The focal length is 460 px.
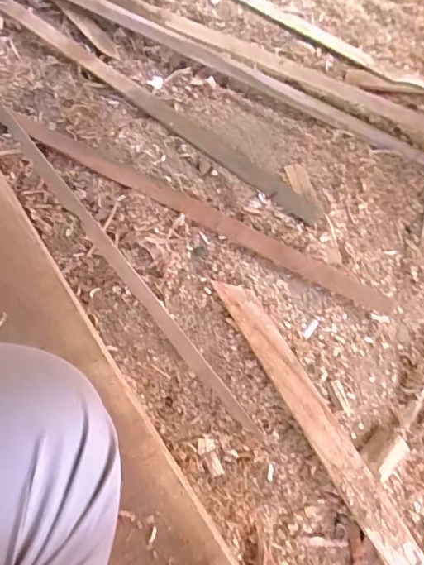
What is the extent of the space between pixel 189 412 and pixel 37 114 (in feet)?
1.49

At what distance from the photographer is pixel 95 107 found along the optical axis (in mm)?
634

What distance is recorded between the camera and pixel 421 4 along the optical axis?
695 mm

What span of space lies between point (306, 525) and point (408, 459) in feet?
0.42

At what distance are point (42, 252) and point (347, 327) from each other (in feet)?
1.14

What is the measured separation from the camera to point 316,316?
0.53 meters

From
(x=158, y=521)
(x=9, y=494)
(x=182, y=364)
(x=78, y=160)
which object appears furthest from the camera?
(x=78, y=160)

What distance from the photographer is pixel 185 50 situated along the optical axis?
682 millimetres

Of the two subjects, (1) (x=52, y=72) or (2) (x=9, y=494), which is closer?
(2) (x=9, y=494)

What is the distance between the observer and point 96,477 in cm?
31.1

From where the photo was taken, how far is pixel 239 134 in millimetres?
626

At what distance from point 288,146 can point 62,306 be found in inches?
14.21

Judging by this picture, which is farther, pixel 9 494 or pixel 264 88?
pixel 264 88

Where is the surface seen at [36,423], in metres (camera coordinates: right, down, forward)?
(-0.112, 0.089, 0.289)

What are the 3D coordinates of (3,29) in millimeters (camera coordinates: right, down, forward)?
(-314, -381, 703)

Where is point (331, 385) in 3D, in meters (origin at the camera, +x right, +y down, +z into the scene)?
(0.127, 0.111, 0.499)

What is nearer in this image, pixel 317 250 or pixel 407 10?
pixel 317 250

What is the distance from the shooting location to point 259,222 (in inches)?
22.60

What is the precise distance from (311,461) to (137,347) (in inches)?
8.60

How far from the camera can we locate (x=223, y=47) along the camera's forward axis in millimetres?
677

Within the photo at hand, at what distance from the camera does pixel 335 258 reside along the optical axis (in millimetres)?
561

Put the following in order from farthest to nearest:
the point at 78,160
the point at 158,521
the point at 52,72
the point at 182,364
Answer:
the point at 52,72 > the point at 78,160 > the point at 182,364 > the point at 158,521

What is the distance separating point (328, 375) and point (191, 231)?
23.0 cm
